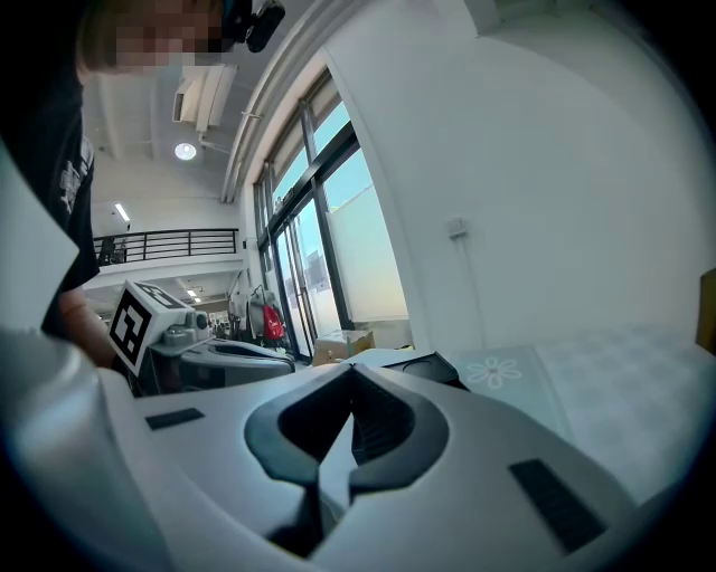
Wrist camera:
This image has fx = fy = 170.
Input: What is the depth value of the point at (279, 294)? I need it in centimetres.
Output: 281.8 cm or so.
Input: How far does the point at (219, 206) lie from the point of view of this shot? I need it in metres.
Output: Roughly 3.598 m.
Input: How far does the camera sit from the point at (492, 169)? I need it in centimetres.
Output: It's 54.5 cm away.
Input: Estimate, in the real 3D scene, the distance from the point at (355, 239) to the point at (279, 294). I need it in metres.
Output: Estimated: 1.926 m.
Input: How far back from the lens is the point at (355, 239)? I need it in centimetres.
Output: Depth: 159.1 cm.
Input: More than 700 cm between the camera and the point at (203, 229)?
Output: no
